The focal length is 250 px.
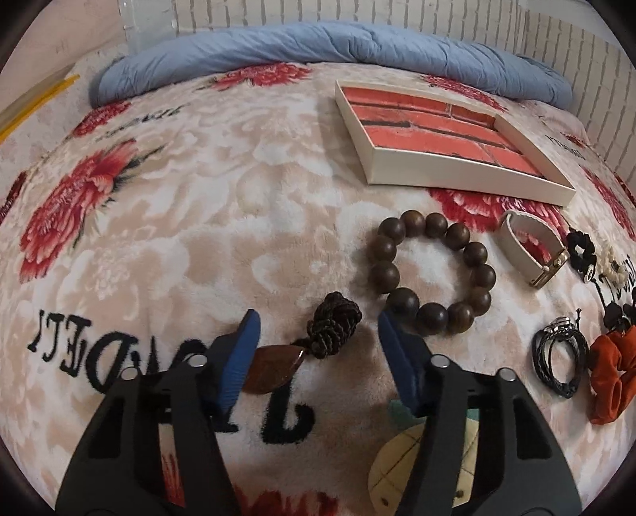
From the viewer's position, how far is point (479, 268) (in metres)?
0.141

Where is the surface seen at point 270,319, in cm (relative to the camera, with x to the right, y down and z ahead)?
(-2.6, 3.7, 13.2)

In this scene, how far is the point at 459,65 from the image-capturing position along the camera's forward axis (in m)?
0.535

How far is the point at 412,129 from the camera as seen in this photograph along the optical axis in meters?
0.277

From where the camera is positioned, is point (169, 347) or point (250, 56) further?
point (250, 56)

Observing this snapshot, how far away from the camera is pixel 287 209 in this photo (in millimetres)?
180

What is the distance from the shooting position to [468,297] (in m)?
0.133

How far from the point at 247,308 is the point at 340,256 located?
67 millimetres

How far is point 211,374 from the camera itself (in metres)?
0.069

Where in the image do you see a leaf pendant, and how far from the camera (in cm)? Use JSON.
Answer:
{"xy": [274, 369], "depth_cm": 11.2}

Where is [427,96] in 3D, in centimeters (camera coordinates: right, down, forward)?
(18.8, -26.7, 32.6)

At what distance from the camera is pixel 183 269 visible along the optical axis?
0.485ft

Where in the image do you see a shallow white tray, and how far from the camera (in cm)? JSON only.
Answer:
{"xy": [469, 174], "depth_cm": 18.6}

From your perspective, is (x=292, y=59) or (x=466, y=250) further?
(x=292, y=59)

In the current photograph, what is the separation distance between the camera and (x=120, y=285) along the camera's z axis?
0.449 ft

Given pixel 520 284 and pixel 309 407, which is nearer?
pixel 309 407

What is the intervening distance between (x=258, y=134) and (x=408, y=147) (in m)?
0.171

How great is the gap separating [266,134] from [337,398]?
0.259m

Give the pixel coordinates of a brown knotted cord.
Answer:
(336, 325)

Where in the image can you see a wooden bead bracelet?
(384,274)

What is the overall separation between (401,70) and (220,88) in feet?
1.779
